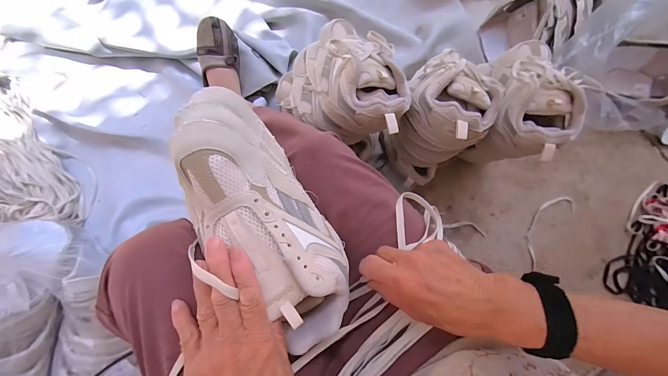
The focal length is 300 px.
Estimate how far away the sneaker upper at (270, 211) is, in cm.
30.0
